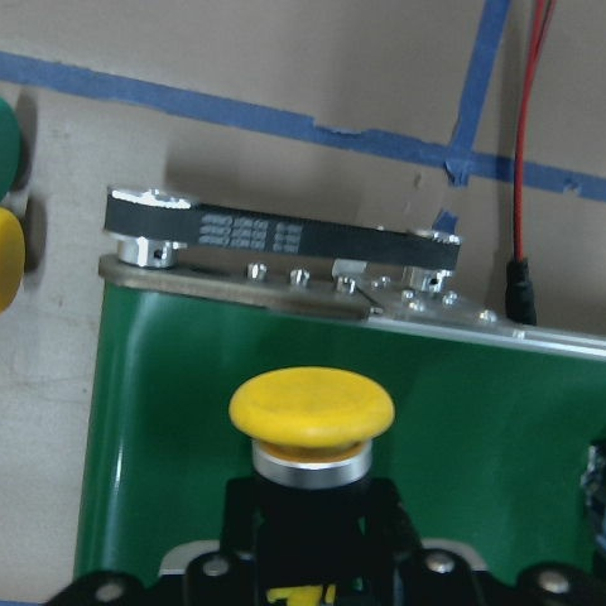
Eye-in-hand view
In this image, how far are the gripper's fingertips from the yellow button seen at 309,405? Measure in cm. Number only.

4.0

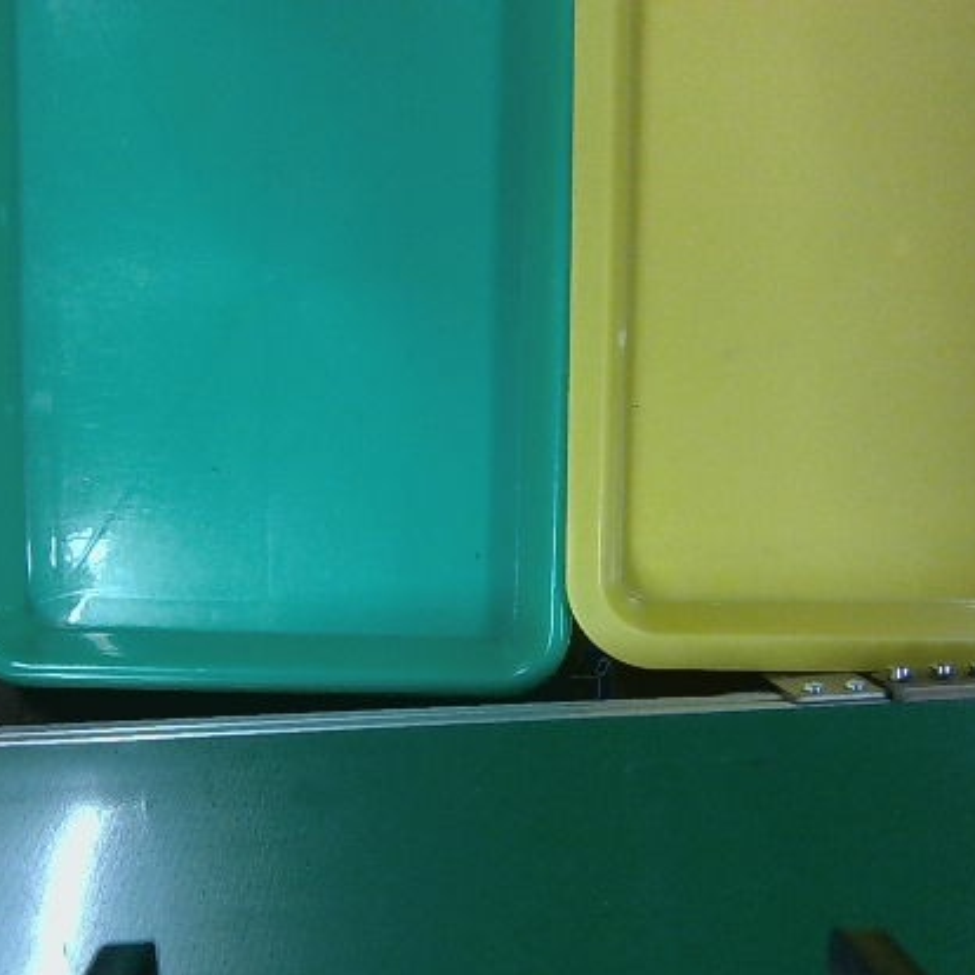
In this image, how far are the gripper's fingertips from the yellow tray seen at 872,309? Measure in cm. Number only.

36.7

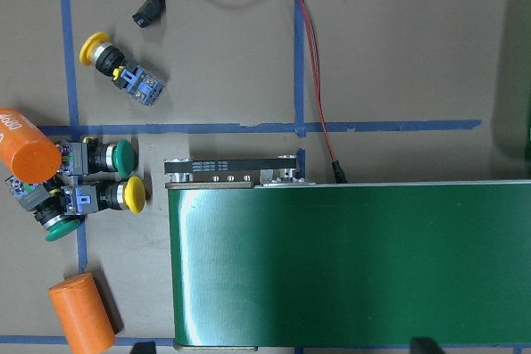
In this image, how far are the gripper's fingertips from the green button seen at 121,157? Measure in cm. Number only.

30.7

